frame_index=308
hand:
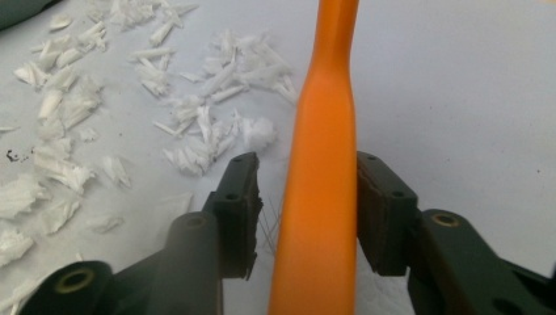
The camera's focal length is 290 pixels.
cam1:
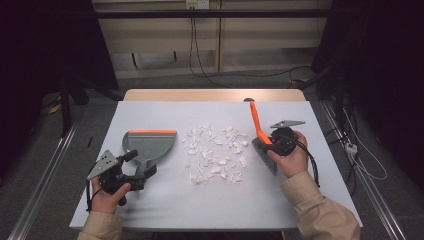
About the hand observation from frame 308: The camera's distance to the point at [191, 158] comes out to 17.5cm.
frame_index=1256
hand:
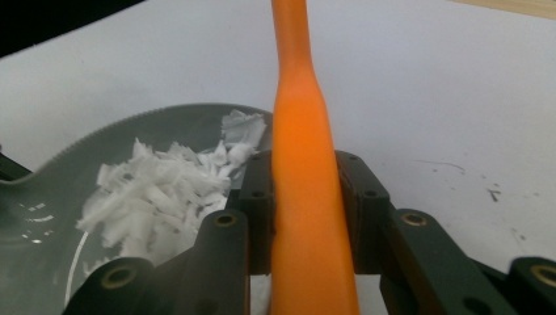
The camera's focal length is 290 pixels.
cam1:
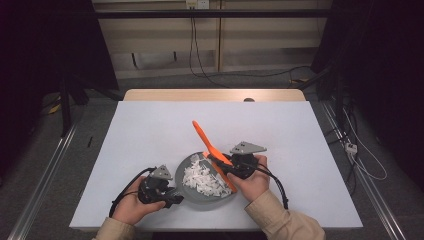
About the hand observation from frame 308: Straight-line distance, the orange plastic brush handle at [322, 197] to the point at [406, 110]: 13.8cm.
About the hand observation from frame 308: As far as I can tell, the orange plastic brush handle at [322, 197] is 7.2cm from the camera.
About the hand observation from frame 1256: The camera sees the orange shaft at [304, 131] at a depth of 11.2cm.
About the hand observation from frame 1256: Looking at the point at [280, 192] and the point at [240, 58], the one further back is the point at [240, 58].
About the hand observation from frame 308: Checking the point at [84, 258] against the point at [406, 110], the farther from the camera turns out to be the point at [406, 110].
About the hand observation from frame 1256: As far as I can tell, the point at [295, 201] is 8.6cm from the camera.
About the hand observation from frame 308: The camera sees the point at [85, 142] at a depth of 18.6cm.
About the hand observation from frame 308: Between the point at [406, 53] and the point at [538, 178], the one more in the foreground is the point at [538, 178].
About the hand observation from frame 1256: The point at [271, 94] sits 23.4cm from the camera.
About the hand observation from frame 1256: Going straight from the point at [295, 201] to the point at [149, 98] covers 21.3cm.
